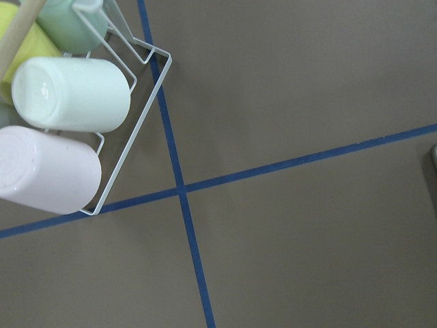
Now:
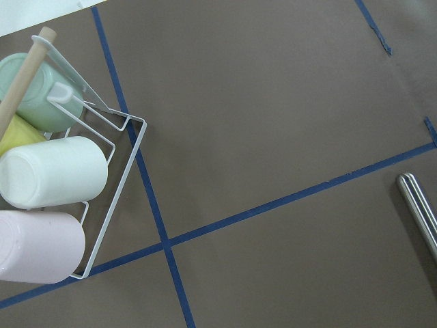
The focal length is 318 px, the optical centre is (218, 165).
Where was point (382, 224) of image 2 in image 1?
[408, 194]
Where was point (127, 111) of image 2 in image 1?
[152, 42]
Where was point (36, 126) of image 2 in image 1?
[56, 43]
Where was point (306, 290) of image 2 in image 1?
[321, 251]
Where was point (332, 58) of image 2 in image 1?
[382, 10]
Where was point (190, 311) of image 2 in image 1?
[200, 259]
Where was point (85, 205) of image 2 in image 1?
[100, 139]
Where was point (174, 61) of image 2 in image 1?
out of view
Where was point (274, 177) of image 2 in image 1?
[303, 133]
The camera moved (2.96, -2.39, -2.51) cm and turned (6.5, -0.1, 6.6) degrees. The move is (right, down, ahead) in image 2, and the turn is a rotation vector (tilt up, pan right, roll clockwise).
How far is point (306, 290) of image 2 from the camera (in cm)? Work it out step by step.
In image 1: (321, 251)
Lens distortion: small
Without the rotation = (321, 251) rotated by (-6.5, 0.1, -6.6) degrees = (337, 278)
Disparity in x = 337 - 306 = 31 px
Pixels from centre = 337 - 218 = 119 px
Depth = (focal length * move right - pixels from centre * move ahead) / disparity = (318 * 2.96 - 119 * (-2.51)) / 31 = (941.28 - (-298.69)) / 31 = 1239.97 / 31 = 40.0 cm
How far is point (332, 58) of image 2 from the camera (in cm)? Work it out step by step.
In image 1: (382, 10)
Lens distortion: small
Without the rotation = (382, 10) rotated by (-6.5, 0.1, -6.6) degrees = (359, 36)
Disparity in x = 359 - 332 = 27 px
Pixels from centre = 359 - 218 = 141 px
Depth = (focal length * move right - pixels from centre * move ahead) / disparity = (318 * 2.96 - 141 * (-2.51)) / 27 = (941.28 - (-353.91)) / 27 = 1295.19 / 27 = 48.0 cm
